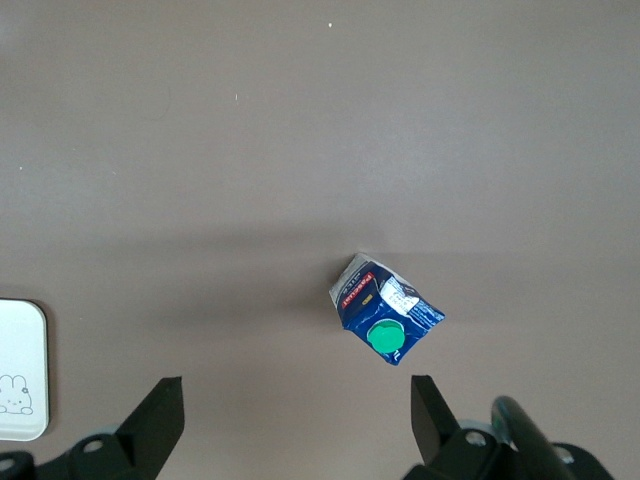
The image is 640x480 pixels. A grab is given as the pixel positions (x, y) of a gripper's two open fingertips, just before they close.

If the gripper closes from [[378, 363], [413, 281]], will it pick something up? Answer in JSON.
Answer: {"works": true}

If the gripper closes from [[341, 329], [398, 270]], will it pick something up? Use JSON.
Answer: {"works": true}

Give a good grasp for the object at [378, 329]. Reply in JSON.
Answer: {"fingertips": [[358, 344], [421, 283]]}

